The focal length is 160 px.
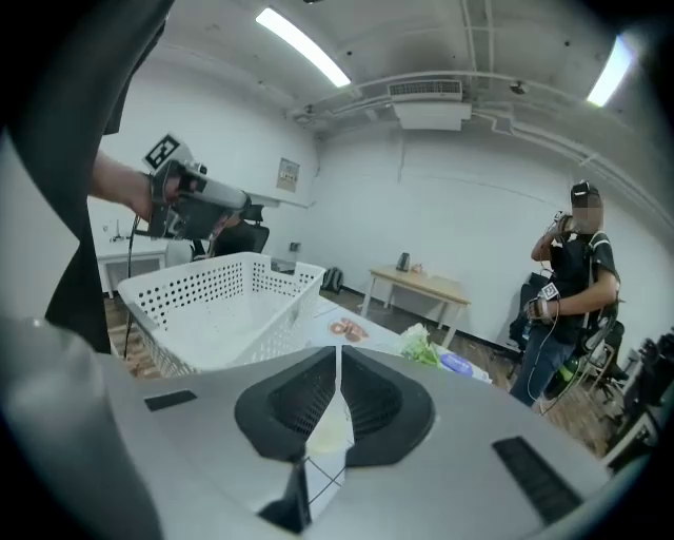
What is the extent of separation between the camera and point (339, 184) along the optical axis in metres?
2.81

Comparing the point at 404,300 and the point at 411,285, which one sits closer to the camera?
the point at 411,285

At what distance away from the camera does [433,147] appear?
184.2 centimetres

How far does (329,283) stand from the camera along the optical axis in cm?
282.3

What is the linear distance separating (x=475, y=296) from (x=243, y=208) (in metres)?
2.59

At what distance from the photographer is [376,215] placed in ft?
8.21

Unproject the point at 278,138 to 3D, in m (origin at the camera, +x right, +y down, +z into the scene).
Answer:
(-1.035, -2.258, 2.213)

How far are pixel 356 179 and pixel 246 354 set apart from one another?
3.03 metres

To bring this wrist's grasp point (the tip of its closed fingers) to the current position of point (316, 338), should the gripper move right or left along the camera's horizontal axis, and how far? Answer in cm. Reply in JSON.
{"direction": "left", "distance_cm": 6.0}

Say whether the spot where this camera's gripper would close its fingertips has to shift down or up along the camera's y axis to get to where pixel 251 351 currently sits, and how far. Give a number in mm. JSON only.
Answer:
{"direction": "down", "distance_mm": 27}

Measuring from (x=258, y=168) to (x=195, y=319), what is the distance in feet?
9.00

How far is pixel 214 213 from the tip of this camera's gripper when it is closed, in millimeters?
249

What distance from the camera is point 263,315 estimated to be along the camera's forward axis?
1.502 feet

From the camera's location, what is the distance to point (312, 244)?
3307 mm

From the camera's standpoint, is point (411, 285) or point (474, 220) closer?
point (411, 285)

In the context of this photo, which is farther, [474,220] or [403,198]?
[403,198]

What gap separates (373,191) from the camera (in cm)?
247.9

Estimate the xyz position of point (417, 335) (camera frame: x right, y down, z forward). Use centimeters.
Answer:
(21.1, 17.8, 38.2)

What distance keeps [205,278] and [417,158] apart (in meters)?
2.85

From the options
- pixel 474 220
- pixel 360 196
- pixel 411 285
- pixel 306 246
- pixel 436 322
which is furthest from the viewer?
pixel 306 246

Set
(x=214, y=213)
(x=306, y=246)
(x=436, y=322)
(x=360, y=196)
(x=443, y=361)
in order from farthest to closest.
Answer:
(x=306, y=246) > (x=360, y=196) > (x=436, y=322) > (x=443, y=361) > (x=214, y=213)

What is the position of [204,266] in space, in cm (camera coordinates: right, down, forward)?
(-29.7, -0.6, 29.5)

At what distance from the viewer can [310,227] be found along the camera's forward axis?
3291 millimetres

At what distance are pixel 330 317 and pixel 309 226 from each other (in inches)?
117.80

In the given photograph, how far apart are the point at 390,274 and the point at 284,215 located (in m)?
2.31

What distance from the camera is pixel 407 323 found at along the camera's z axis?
6.972ft

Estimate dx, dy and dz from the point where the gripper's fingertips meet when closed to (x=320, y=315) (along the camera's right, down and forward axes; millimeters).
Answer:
(-60, 125, 484)
